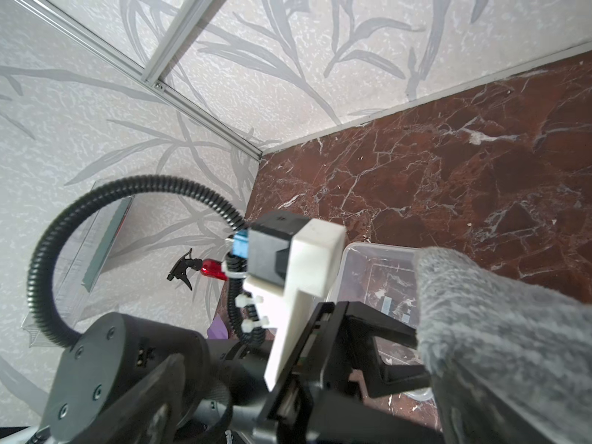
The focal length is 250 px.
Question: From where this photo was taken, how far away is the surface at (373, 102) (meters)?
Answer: Roughly 0.590 m.

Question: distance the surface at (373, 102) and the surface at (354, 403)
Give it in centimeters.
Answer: Around 60.9 cm.

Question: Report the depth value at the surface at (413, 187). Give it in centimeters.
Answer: I'd say 45.9 cm.

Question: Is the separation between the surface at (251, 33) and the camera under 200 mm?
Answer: No.

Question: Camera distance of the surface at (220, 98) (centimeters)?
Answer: It's 75.1 cm away.

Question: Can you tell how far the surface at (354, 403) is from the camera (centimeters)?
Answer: It's 11.4 cm away.

